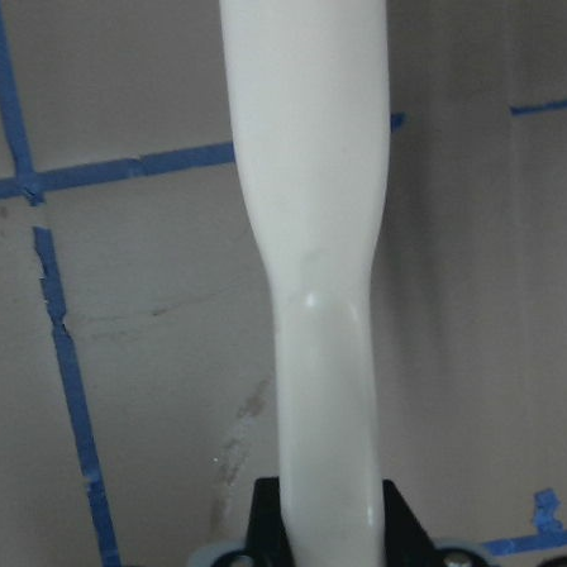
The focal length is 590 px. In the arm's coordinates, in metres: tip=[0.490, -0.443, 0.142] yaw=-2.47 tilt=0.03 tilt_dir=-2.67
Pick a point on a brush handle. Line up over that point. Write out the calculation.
Brush handle: pixel (306, 60)
Going straight down, the gripper lands at: (325, 515)
Gap right in the picture: about -0.005 m
Gap up in the picture: about 0.115 m
Picture right, in the arm's axes = (cos(yaw), sin(yaw)) = (cos(-2.47), sin(-2.47)) = (-0.783, -0.622)
Picture up, in the arm's axes = (-sin(yaw), cos(yaw)) = (0.622, -0.783)
Move = gap right * picture right + gap up * picture up = -0.005 * (-0.783, -0.622) + 0.115 * (0.622, -0.783) = (0.075, -0.087) m
New position = tip + move = (0.490, -0.443) + (0.075, -0.087) = (0.565, -0.530) m
Length of the move = sqrt(0.075^2 + (-0.087)^2) = 0.115 m
Already lined up (within 0.02 m)? 0.115 >= 0.02, so no
